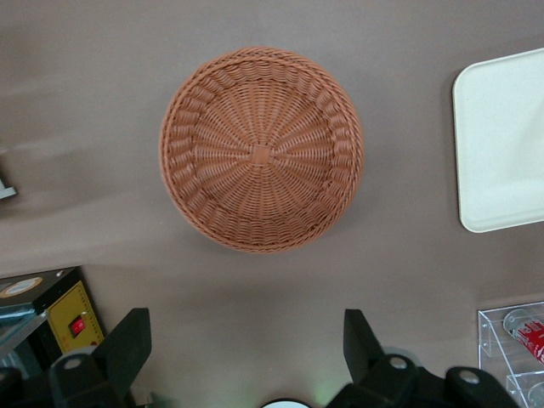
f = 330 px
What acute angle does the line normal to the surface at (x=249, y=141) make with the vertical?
1°.
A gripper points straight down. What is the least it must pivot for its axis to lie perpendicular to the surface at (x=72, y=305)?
88°.
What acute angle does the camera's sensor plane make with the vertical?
74°.
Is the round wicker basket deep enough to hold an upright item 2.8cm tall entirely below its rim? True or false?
True.
